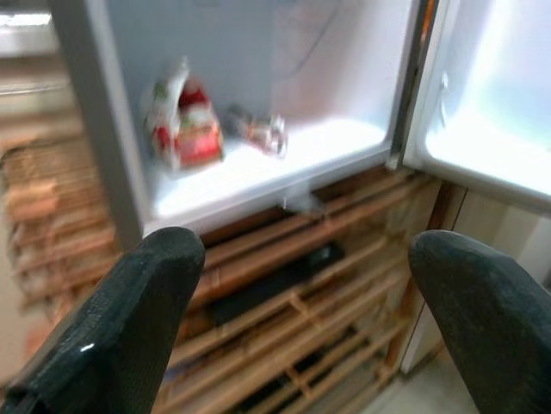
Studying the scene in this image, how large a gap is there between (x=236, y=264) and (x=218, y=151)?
144 mm

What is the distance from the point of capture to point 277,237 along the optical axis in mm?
387

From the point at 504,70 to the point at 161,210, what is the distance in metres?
0.397

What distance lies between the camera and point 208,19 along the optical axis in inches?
18.09

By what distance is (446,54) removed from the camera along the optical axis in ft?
1.198

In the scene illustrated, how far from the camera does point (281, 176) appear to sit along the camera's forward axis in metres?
0.413

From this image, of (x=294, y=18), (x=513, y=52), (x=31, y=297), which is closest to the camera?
(x=31, y=297)

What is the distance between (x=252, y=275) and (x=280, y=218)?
0.093 metres

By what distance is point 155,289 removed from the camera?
7.1cm

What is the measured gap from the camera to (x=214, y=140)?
1.344 feet

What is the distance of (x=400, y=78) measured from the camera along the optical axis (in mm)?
468

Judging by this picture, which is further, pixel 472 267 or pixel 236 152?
pixel 236 152

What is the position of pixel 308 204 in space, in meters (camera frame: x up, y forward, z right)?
(0.004, 0.426, 0.037)

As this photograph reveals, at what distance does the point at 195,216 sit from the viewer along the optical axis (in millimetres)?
351

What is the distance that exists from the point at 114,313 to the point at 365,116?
51.7 cm

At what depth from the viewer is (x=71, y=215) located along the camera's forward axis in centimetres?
40.2

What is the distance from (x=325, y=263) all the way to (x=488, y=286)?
20.52 inches

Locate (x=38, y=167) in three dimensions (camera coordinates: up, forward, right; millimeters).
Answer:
(58, 494, -342)

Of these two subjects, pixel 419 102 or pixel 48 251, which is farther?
pixel 419 102

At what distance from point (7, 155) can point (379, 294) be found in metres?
0.634

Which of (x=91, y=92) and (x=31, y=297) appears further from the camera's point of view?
(x=31, y=297)

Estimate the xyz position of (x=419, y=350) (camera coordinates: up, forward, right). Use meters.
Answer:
(-0.344, 0.845, 0.344)

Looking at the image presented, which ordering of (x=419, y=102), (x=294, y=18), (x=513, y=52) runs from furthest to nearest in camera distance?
1. (x=294, y=18)
2. (x=419, y=102)
3. (x=513, y=52)
